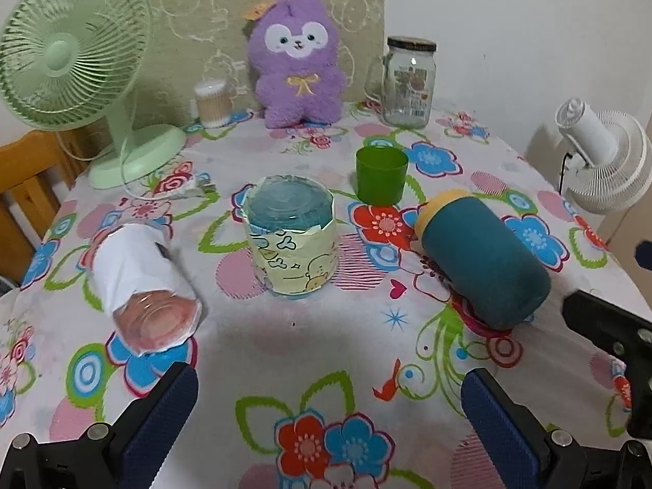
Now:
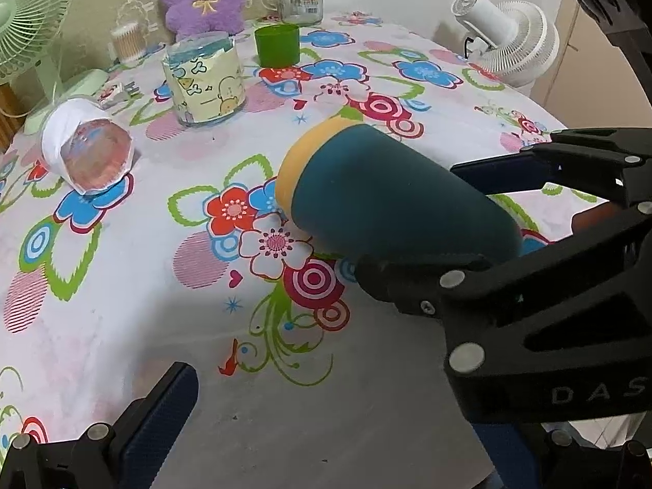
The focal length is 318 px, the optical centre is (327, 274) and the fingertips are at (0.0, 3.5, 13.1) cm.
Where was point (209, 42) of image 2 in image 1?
[302, 206]
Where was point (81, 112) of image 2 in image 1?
[138, 269]
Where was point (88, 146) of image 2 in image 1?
[144, 314]
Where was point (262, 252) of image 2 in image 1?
out of view
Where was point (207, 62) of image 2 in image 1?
[298, 238]
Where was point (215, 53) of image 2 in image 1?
[309, 229]
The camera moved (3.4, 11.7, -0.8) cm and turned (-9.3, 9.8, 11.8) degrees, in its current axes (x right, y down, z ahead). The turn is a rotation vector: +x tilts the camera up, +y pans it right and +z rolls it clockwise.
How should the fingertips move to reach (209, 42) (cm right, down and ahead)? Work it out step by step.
Same point in image 1: (302, 206)
Lens distortion: too large to triangulate
Estimated depth ≈ 19.1 cm
Right of the camera ≈ -9.5 cm
Down from the camera ≈ -18.7 cm
From the fingertips = (right, down, depth) - fingertips = (-9.5, -18.7, 19.1) - (0.0, 3.5, 13.1) = (-9.5, -22.2, 6.0) cm
If I closed now, would that point be between the fingertips? no
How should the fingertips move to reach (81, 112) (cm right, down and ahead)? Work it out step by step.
Same point in image 1: (138, 269)
Lens distortion: too large to triangulate
Estimated depth ≈ 15.7 cm
Right of the camera ≈ -18.2 cm
Down from the camera ≈ -12.0 cm
From the fingertips = (right, down, depth) - fingertips = (-18.2, -12.0, 15.7) - (0.0, 3.5, 13.1) = (-18.2, -15.5, 2.6) cm
If I closed now, would that point be between the fingertips? no
